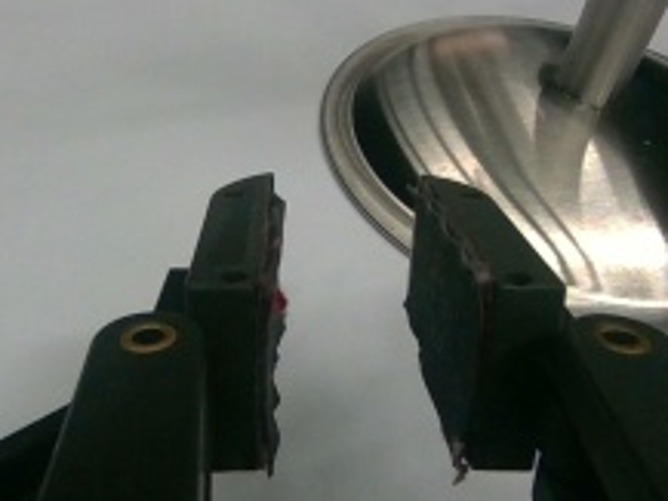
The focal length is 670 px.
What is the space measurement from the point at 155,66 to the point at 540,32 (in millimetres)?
138

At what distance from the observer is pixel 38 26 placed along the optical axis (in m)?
0.224

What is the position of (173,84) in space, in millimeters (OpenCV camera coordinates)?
(-51, -53, 208)

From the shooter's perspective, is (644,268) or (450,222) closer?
(450,222)

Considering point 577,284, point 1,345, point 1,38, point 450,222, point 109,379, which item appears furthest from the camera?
point 1,38

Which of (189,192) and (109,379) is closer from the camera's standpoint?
(109,379)

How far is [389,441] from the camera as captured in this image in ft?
0.442

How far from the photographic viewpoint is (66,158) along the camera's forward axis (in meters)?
0.180

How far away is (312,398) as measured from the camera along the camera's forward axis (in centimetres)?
13.9

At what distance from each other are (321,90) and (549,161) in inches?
2.90

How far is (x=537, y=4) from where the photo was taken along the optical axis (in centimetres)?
27.4

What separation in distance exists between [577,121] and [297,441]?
0.425ft

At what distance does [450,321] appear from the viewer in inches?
3.32

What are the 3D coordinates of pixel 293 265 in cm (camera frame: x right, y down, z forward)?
(-1.0, 0.4, 16.3)

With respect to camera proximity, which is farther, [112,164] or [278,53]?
[278,53]

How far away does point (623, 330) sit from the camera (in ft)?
0.237

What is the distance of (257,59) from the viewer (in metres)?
0.223

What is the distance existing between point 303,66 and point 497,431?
16.9 cm

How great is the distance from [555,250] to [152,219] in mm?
102

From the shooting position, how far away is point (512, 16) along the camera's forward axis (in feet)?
0.869

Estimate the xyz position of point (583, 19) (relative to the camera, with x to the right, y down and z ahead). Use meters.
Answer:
(0.067, -0.062, 0.181)

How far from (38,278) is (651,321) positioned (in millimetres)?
142

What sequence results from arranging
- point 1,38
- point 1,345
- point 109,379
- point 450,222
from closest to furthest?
point 109,379, point 450,222, point 1,345, point 1,38
